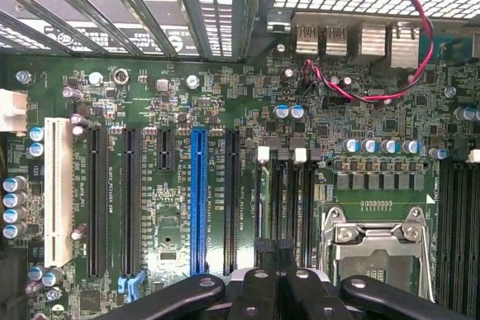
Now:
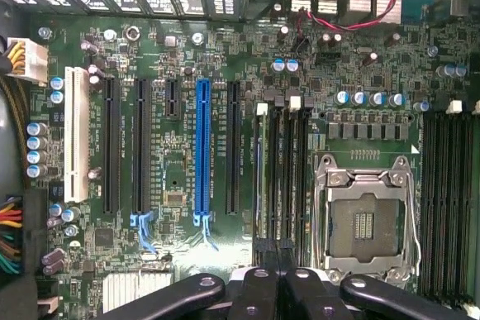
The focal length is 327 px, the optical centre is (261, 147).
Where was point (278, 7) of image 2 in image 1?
[282, 48]
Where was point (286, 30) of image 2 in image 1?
[290, 73]
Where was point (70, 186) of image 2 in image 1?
[51, 249]
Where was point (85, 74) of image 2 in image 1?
[67, 123]
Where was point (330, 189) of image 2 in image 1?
[339, 247]
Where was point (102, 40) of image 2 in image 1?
[86, 84]
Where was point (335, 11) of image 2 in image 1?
[344, 53]
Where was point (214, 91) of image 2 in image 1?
[211, 139]
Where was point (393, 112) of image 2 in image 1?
[407, 159]
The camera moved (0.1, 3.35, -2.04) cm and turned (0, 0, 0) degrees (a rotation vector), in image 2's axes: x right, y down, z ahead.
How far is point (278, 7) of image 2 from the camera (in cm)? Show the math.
In image 1: (282, 48)
Lens distortion: small
Without the rotation = (282, 48) rotated by (0, 0, 0) degrees = (282, 48)
Disparity in y = 48 - 7 = 41 px
Pixels from centre = 48 - 147 = -99 px
Depth = (focal length · move down - pixels from centre · move ahead) / disparity = (327 · 3.35 - (-99) · (-2.04)) / 41 = (1095.45 - 201.96) / 41 = 893.49 / 41 = 21.8 cm
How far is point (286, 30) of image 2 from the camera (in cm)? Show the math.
In image 1: (290, 73)
Lens distortion: small
Without the rotation = (290, 73) rotated by (0, 0, 0) degrees = (290, 73)
Disparity in y = 73 - 30 = 43 px
Pixels from centre = 73 - 147 = -74 px
Depth = (focal length · move down - pixels from centre · move ahead) / disparity = (327 · 3.35 - (-74) · (-2.04)) / 43 = (1095.45 - 150.96) / 43 = 944.49 / 43 = 22.0 cm
